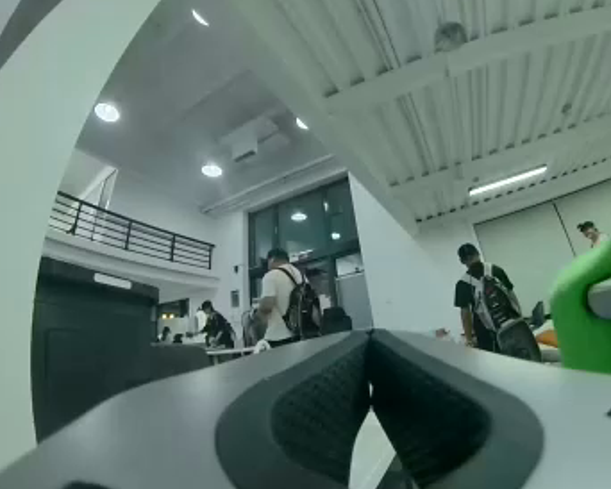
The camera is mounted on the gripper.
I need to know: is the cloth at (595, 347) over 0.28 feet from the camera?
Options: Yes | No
Yes
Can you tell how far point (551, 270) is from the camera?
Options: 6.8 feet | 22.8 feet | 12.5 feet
12.5 feet
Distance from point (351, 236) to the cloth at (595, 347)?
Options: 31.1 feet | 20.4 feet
20.4 feet
